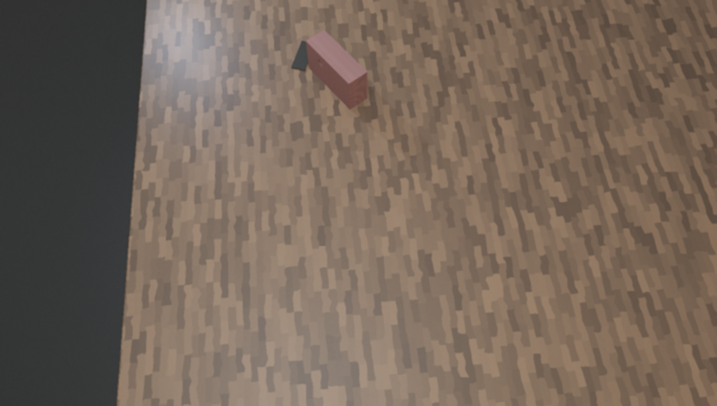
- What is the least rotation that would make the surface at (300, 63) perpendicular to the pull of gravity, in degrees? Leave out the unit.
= 1
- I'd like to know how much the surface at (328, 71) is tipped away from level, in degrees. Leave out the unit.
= 90
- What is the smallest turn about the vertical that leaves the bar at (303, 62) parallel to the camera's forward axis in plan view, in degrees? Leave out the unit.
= 16
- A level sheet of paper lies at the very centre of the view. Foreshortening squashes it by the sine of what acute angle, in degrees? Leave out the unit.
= 62
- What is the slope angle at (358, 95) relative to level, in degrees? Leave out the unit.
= 90
